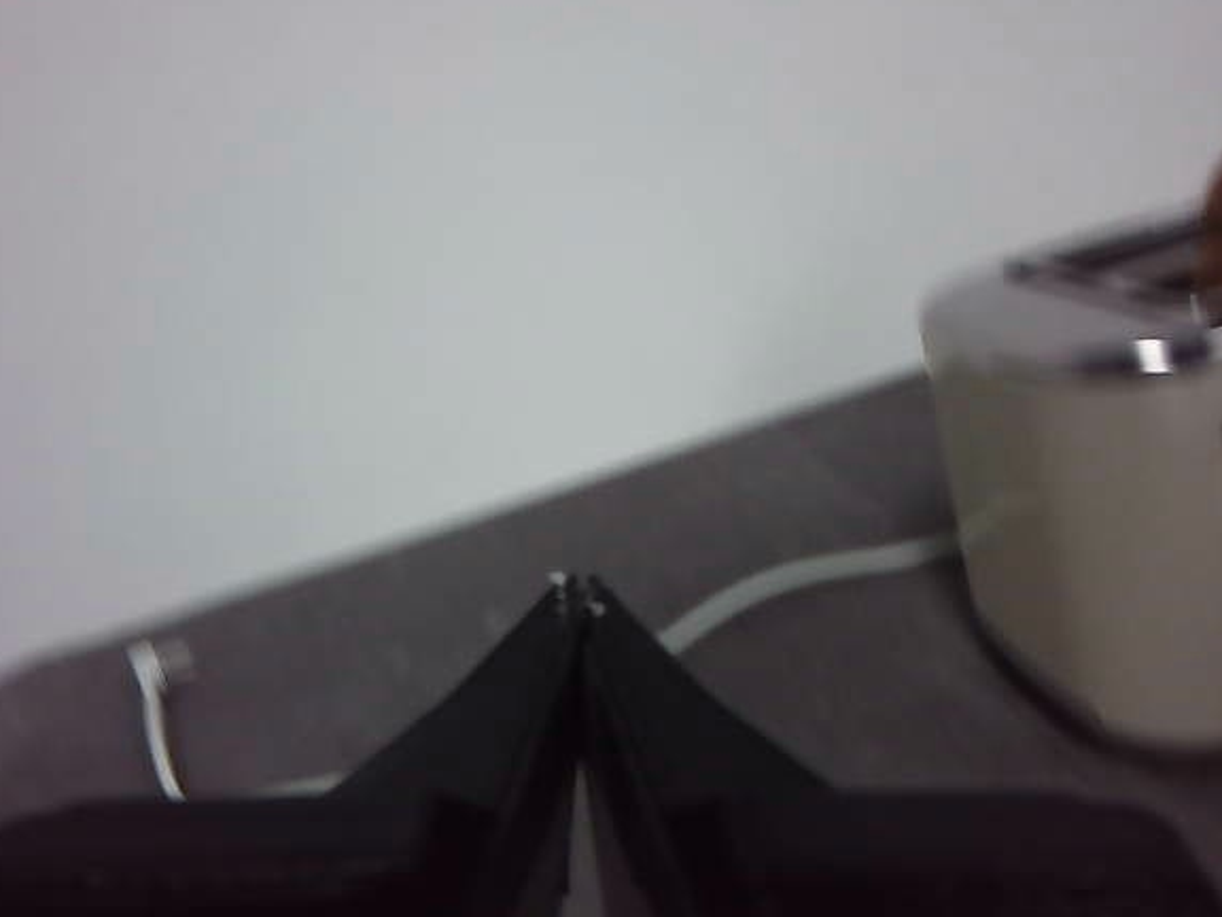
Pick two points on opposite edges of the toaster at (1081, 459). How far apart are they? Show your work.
Physical size ≈ 20.1 cm
Opposite edges: (1081, 243), (1081, 716)
Size in the image = 716 - 243 = 473 px
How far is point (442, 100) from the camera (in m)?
0.72
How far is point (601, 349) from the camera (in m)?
0.80
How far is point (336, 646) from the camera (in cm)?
66.8
